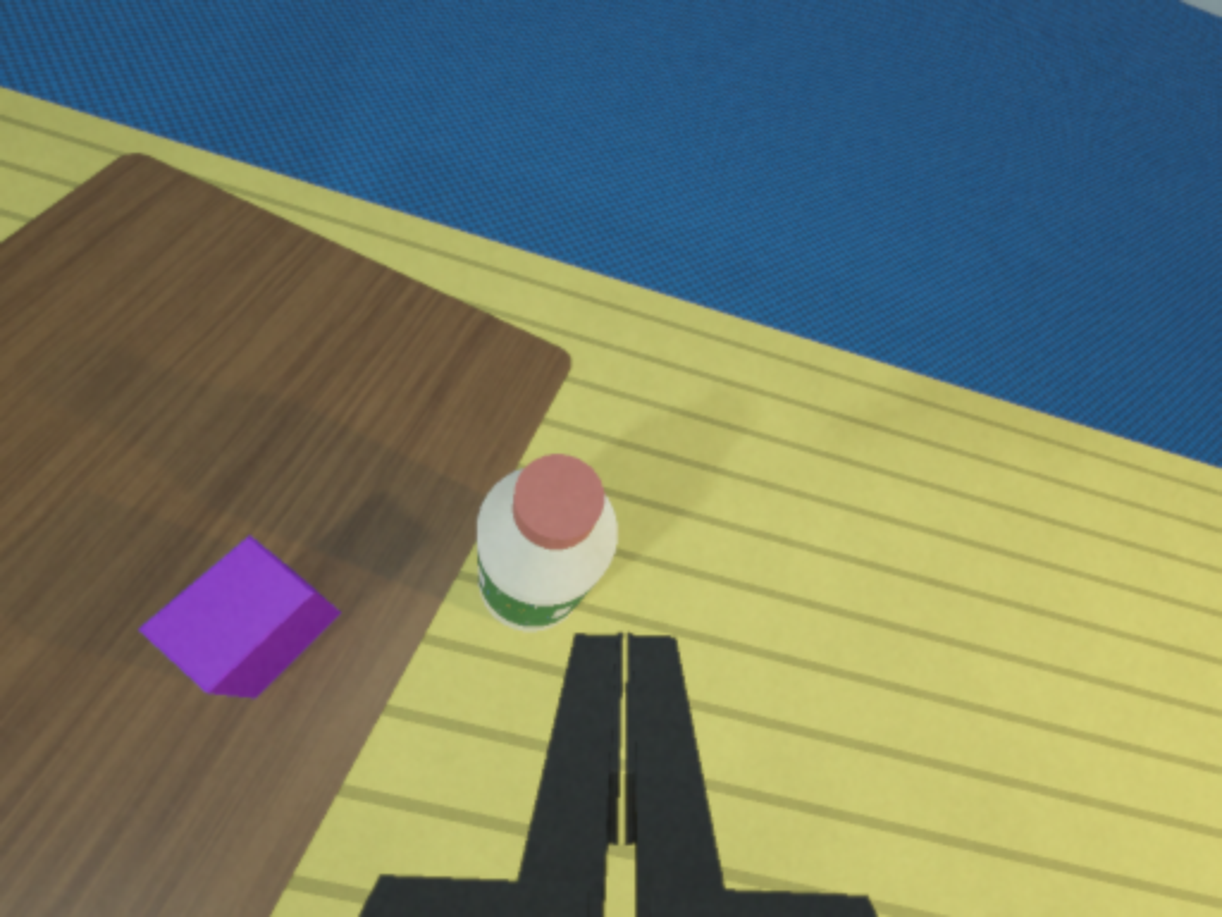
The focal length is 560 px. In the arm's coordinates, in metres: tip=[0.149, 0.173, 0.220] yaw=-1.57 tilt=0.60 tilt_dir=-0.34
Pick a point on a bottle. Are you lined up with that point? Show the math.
Bottle: at (542, 550)
Where the gripper would land, going straight down: (545, 693)
Error right in the image ~ -0.013 m
Error up in the image ~ 0.041 m
Image right, in the arm's axes = (cos(yaw), sin(yaw)) = (cos(-1.57), sin(-1.57)) = (0.001, -1.000)
Image up, in the arm's axes = (-sin(yaw), cos(yaw)) = (1.000, 0.001)
Move = error right * image right + error up * image up = -0.013 * (0.001, -1.000) + 0.041 * (1.000, 0.001) = (0.041, 0.013) m
Goal = tip + move = (0.149, 0.173) + (0.041, 0.013) = (0.190, 0.186) m
Distance to move = sqrt(0.041**2 + 0.013**2) = 0.043 m
Lined up (within 0.02 m)? 0.043 >= 0.02, so no
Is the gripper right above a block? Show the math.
Block: at (239, 622)
Where the gripper would land, going straight down: (545, 693)
Error right in the image ~ -0.120 m
Error up in the image ~ 0.019 m
Image right, in the arm's axes = (cos(yaw), sin(yaw)) = (cos(-1.57), sin(-1.57)) = (0.001, -1.000)
Image up, in the arm's axes = (-sin(yaw), cos(yaw)) = (1.000, 0.001)
Move = error right * image right + error up * image up = -0.120 * (0.001, -1.000) + 0.019 * (1.000, 0.001) = (0.019, 0.120) m
Goal = tip + move = (0.149, 0.173) + (0.019, 0.120) = (0.168, 0.293) m
Distance to move = sqrt(0.019**2 + 0.120**2) = 0.121 m
Lined up (within 0.02 m)? 0.121 >= 0.02, so no
